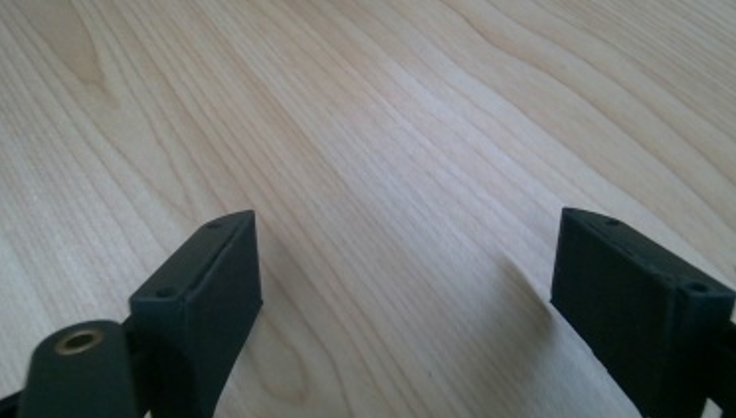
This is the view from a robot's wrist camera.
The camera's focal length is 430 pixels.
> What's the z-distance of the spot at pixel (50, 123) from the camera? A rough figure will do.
Estimated at 119 mm.
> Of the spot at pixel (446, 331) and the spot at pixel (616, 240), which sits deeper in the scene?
That's the spot at pixel (446, 331).
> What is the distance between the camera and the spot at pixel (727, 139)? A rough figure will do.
Somewhere near 132 mm.
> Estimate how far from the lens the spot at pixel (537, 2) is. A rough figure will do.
It's about 150 mm away.
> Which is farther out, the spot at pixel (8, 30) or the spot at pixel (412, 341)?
That's the spot at pixel (8, 30).
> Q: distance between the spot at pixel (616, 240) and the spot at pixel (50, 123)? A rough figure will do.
It's about 142 mm.
